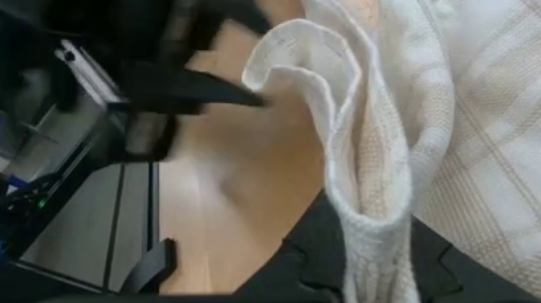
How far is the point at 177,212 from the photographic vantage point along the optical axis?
0.262 m

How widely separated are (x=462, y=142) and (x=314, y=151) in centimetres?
7.6

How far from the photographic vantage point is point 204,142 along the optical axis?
284 millimetres

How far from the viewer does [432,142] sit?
0.384 ft

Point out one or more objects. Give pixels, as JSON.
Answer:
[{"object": "cloth", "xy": [381, 249]}]

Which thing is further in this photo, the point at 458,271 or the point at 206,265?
the point at 206,265

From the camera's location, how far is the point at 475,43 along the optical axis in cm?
13.8

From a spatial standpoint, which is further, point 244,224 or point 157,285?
point 157,285

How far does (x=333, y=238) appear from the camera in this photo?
76mm

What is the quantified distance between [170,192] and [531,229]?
0.225 meters

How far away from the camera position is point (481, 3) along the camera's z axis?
5.68 inches

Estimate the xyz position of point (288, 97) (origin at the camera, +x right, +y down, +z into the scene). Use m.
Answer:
(0.010, -0.029, 0.231)

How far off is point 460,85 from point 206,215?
149 mm

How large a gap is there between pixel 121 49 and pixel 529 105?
0.666 feet

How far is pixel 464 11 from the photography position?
149 mm

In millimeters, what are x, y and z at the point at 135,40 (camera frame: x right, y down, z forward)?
(-72, -60, 238)

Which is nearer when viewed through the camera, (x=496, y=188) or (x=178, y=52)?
(x=496, y=188)

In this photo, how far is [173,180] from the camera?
290 millimetres
